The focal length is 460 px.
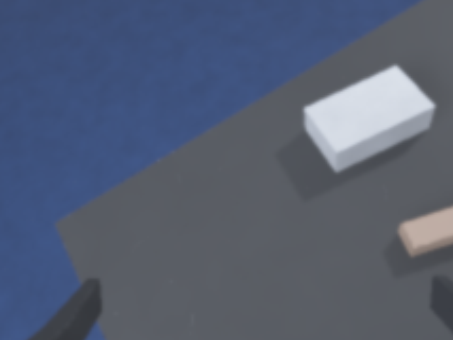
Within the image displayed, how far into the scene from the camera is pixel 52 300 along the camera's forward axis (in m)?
1.00

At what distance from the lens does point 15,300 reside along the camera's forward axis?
3.343ft

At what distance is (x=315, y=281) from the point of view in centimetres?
28.3

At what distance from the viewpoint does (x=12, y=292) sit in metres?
1.03

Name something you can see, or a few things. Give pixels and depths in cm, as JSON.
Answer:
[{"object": "block", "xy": [447, 226], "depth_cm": 27.2}]

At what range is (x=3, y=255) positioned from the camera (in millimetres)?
1090

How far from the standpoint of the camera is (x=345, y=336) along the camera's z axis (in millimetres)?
262

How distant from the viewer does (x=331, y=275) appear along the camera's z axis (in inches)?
11.17

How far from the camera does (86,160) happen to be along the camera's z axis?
1202 mm
